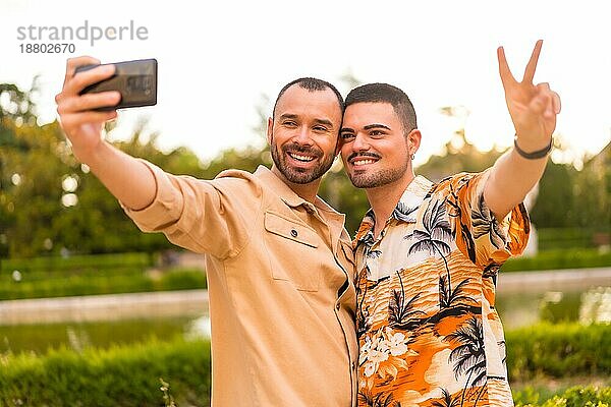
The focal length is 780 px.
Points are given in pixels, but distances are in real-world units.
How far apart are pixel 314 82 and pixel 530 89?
82 cm

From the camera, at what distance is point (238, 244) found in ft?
6.70

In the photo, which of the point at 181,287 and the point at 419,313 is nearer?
the point at 419,313

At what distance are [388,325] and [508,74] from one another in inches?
30.9

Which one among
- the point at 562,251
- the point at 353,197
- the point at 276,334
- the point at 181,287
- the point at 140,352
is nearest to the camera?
the point at 276,334

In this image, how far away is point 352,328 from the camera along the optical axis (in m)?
2.28

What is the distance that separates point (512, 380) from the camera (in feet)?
19.9

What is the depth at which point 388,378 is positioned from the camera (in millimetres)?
2135

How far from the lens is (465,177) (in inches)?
84.7

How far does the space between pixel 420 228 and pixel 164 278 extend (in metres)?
13.0

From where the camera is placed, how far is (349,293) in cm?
227

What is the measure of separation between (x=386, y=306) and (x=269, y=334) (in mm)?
355

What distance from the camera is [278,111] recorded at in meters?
2.37

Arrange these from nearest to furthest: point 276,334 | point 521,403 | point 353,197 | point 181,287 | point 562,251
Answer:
point 276,334, point 521,403, point 181,287, point 562,251, point 353,197

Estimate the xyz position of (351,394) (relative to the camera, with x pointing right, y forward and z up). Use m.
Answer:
(0.13, 2.19, -0.54)

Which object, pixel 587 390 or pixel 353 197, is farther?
pixel 353 197

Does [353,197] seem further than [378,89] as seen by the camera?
Yes

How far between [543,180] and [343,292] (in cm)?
2201

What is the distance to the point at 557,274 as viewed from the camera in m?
16.4

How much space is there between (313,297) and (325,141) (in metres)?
0.49

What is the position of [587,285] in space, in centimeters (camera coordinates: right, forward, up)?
(582, 1612, -170)

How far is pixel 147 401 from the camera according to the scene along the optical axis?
18.2 feet

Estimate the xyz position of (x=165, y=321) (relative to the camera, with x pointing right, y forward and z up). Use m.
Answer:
(-2.26, 12.57, -1.90)
